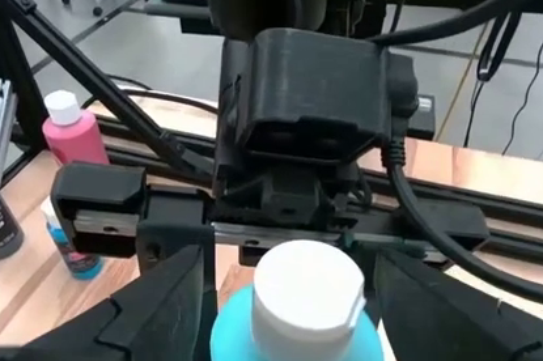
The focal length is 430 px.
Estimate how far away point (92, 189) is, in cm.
15.9
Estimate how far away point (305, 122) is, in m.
0.137
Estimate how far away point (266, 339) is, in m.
0.102
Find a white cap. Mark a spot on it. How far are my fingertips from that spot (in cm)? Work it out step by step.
Where the fingertips would meet: at (292, 264), depth ≈ 10.9 cm
White cap: at (309, 301), depth ≈ 9.9 cm
Forward = object depth − fingertip depth = 9.9 − 10.9 = -1.0 cm
Right of the fingertips ≈ 0.3 cm
Down from the fingertips ≈ 0.7 cm
Total distance = √(forward² + right² + down²) = √((-1.0)² + 0.3² + 0.7²) = 1.3 cm
